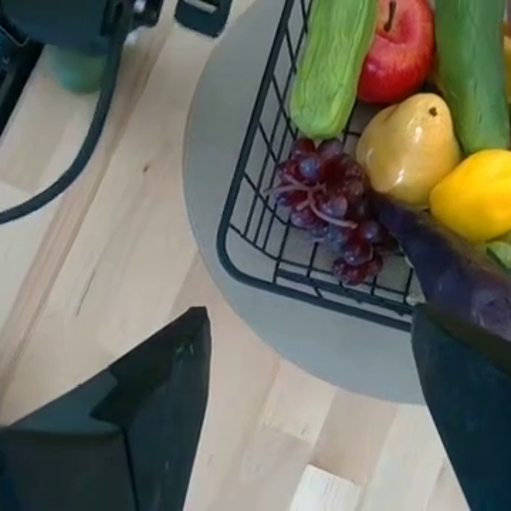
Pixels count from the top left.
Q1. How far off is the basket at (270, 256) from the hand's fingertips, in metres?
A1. Something like 0.246 metres.

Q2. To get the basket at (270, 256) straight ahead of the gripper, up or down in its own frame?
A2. Go down.

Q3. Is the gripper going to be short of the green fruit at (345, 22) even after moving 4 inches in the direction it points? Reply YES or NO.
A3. YES

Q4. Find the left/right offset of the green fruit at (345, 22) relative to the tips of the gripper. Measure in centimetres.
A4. 4.0 centimetres to the right, more or less.

